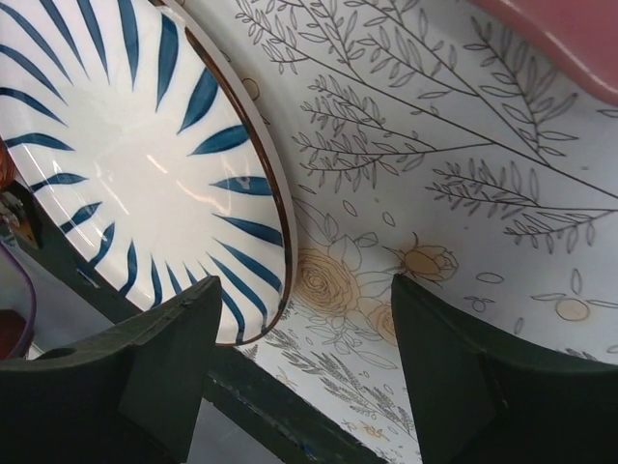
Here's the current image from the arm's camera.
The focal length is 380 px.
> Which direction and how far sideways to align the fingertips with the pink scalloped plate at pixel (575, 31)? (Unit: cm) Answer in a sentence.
That's 5 centimetres right.
